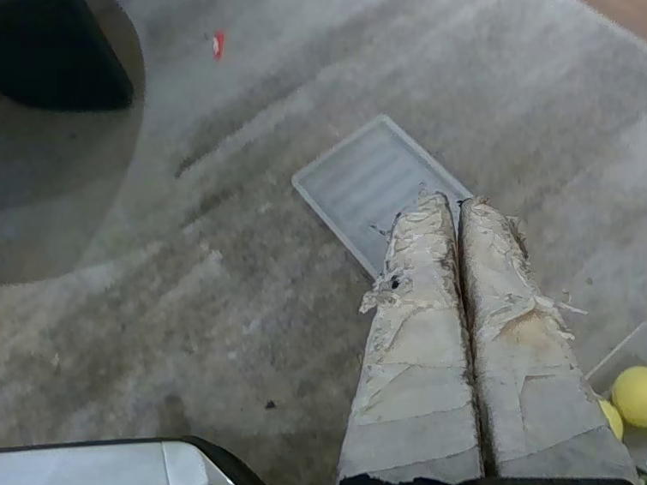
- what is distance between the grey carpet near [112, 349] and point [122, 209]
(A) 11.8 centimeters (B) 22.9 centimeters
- (B)
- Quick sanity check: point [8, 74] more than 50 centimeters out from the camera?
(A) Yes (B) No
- (A)
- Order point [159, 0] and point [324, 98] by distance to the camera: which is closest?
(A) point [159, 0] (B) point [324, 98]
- (B)
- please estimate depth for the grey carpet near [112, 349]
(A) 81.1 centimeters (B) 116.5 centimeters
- (A)
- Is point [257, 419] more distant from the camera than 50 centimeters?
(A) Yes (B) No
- (A)
